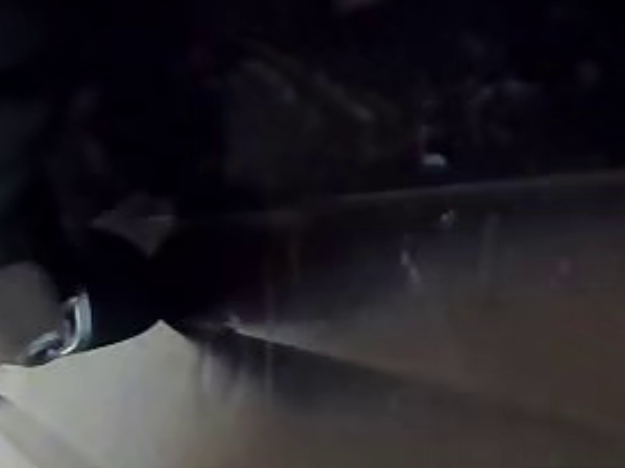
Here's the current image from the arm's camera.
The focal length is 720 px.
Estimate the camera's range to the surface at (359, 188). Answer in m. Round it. 0.09
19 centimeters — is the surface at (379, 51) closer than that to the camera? Yep
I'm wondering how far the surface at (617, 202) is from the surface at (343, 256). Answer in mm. 35
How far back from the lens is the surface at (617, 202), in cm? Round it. 7
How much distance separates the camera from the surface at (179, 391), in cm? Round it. 11
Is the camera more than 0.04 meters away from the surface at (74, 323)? Yep
